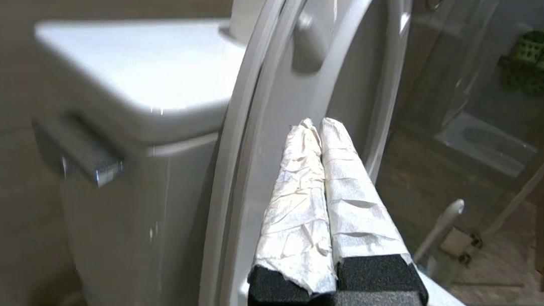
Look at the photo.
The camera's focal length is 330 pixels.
The spot at 138,98 — depth in millimetres?
around 215 millimeters
The spot at 106,9 — depth in millimetres?
around 407 millimeters
The spot at 103,155 — depth in millimetres?
around 242 millimeters
The spot at 42,260 — depth in millimetres?
around 527 millimeters
The spot at 143,250 — depth in millimetres?
around 282 millimeters
The spot at 221,234 — depth in millimetres?
around 252 millimeters
